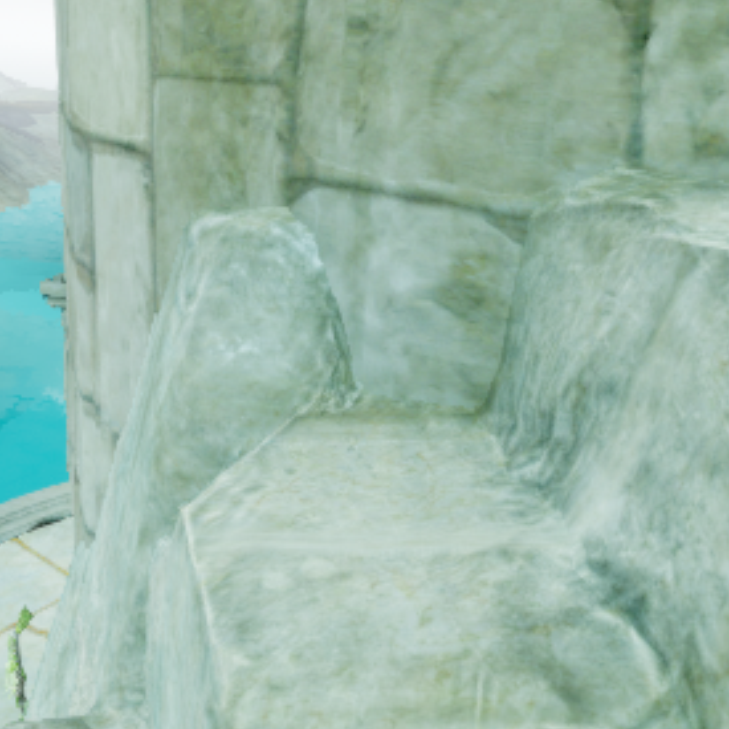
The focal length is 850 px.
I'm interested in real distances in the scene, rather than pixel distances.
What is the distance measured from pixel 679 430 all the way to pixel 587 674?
272mm

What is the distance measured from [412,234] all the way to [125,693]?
1.02m

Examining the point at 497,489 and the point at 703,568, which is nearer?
the point at 703,568

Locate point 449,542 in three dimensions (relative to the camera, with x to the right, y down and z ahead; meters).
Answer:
(0.12, 0.22, 1.10)

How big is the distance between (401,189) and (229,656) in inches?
29.0

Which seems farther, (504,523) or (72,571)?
(72,571)

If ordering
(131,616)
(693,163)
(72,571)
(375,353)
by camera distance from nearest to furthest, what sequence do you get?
(693,163) → (375,353) → (131,616) → (72,571)

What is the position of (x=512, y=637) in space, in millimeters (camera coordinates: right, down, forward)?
(166, 286, 934)

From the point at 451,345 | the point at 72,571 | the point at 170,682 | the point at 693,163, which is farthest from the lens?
the point at 72,571

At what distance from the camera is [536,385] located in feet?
4.00

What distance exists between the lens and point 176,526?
4.26 ft

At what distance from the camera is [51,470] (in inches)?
880

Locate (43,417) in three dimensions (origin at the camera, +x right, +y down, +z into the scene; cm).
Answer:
(-861, 127, 2540)

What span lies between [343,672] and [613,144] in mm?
773

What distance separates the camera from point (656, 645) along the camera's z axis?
92 cm

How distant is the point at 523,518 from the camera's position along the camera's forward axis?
1139 millimetres

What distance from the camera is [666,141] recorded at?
3.67 feet

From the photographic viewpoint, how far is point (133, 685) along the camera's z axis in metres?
1.73

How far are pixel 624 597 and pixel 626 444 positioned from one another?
0.18 m

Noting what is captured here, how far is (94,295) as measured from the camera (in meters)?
2.35

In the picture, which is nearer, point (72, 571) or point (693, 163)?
point (693, 163)

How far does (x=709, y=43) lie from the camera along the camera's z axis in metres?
1.06

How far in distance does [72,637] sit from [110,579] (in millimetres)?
712
